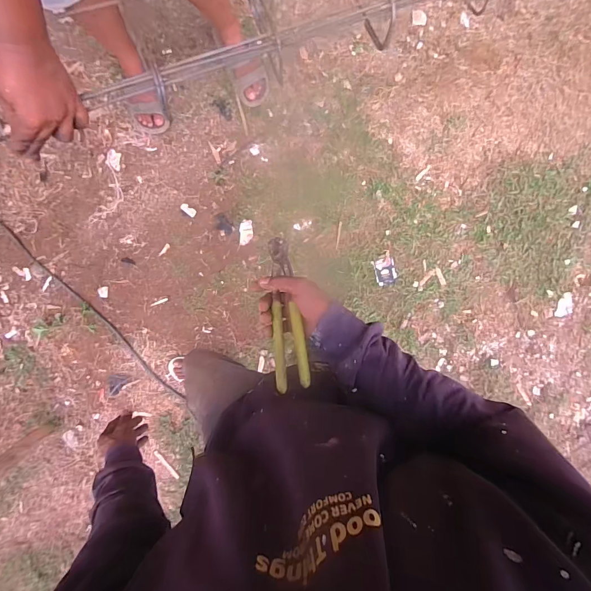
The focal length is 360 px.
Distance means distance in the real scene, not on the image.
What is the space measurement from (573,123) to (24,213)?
6.822ft

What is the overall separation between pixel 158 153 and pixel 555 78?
1.52 m

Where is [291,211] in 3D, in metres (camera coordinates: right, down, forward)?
(-0.016, -0.318, 1.361)

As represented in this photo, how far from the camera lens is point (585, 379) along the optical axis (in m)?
1.52

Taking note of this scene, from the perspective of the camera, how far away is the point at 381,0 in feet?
4.28

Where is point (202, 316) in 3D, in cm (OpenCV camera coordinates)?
(-34.7, 7.8, 134.2)

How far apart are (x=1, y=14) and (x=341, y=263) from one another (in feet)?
3.69

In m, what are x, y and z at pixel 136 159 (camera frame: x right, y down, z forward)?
(-0.575, -0.491, 1.305)

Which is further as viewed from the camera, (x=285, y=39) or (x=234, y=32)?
(x=285, y=39)

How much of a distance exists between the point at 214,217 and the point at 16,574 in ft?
5.24

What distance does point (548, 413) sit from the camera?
1.51 metres

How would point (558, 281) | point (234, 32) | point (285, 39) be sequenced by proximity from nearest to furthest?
point (234, 32) < point (285, 39) < point (558, 281)

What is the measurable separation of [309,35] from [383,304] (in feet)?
3.43

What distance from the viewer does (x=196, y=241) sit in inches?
51.87

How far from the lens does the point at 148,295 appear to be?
4.302 ft

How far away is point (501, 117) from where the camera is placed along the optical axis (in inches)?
53.66

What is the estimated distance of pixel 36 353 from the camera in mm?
1329

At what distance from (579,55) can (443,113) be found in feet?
1.85

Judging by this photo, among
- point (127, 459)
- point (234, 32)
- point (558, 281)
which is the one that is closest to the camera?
point (127, 459)

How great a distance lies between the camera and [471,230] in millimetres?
1432

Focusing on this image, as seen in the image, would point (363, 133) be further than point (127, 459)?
Yes

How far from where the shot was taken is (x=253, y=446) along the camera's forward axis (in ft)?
1.29
